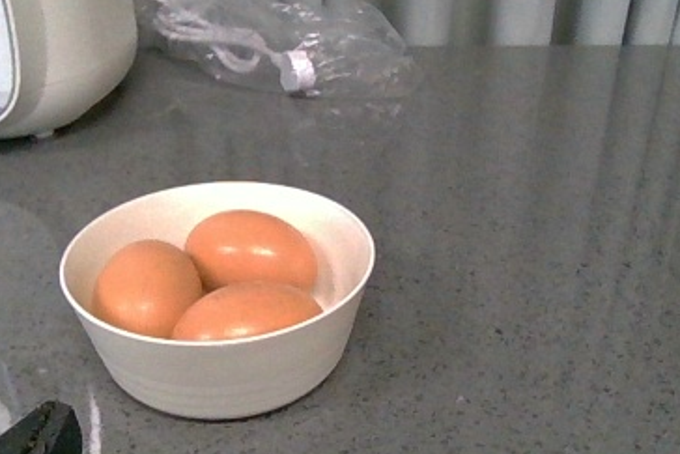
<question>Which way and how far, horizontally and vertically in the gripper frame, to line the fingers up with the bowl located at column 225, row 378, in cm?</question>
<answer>3.6 cm left / 9.2 cm down</answer>
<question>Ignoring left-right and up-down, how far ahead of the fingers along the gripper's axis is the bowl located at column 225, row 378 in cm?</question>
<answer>about 12.2 cm</answer>
